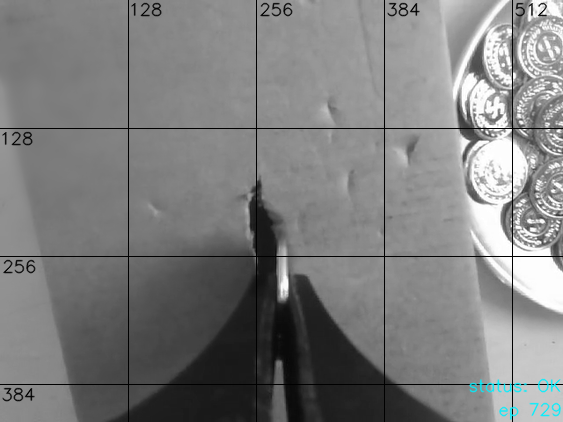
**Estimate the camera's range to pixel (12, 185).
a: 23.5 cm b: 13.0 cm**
a

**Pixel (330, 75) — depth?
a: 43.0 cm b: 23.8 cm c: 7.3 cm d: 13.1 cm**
d

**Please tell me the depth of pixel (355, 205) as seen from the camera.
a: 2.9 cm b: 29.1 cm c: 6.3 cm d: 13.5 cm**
d

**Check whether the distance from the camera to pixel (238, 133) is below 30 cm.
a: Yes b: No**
a

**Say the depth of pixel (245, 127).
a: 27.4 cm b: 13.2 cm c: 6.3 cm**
b

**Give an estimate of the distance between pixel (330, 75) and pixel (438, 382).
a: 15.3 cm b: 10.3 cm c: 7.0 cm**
b

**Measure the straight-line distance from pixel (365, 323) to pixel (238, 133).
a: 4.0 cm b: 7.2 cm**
b

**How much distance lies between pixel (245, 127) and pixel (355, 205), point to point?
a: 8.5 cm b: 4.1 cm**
b

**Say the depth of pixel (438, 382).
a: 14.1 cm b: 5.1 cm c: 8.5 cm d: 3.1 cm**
a

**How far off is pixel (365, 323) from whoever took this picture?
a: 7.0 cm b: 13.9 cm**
b

